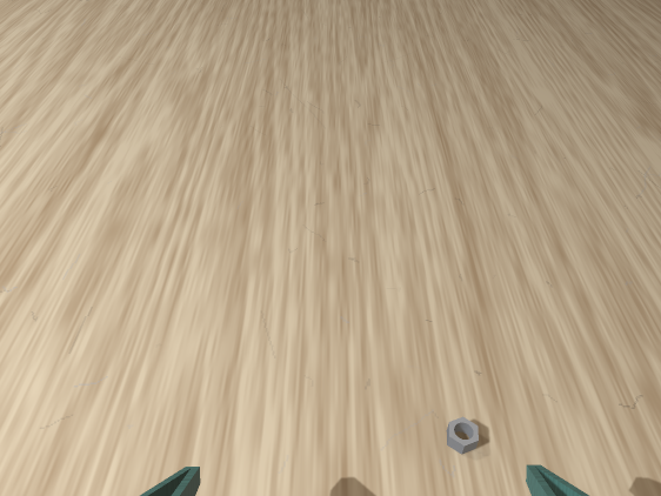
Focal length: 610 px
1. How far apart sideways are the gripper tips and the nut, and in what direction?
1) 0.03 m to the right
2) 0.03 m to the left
1
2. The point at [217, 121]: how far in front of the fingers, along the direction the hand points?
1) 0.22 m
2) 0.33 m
1
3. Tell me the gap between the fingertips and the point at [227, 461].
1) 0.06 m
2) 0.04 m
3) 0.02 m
1
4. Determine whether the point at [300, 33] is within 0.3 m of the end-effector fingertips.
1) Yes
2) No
2
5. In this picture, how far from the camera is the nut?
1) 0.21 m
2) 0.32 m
1
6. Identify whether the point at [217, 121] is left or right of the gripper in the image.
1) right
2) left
2
